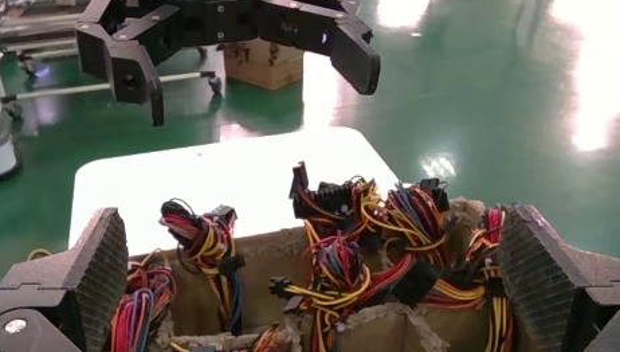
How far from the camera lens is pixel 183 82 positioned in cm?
337.7

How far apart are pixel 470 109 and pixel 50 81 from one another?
2376 millimetres

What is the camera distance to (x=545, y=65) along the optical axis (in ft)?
11.757

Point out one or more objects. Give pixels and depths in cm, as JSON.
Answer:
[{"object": "cardboard box", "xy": [397, 335], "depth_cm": 44.5}]

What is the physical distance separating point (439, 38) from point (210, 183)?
323.3cm

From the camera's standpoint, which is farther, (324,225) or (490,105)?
(490,105)

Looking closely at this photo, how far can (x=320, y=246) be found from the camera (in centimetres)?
39.4

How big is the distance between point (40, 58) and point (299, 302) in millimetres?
3729

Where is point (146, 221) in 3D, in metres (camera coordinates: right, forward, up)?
(-0.275, 0.964, -0.075)

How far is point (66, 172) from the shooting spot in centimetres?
253.9

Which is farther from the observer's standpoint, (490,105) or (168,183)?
(490,105)

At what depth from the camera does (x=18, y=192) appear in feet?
7.911

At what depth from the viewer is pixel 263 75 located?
3286 millimetres

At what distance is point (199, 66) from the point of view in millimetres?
3484

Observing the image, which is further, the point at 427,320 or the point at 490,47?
the point at 490,47

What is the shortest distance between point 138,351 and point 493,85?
3.226m

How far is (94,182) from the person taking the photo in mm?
1065

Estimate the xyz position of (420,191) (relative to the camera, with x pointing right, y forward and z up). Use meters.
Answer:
(0.087, 0.474, -0.013)
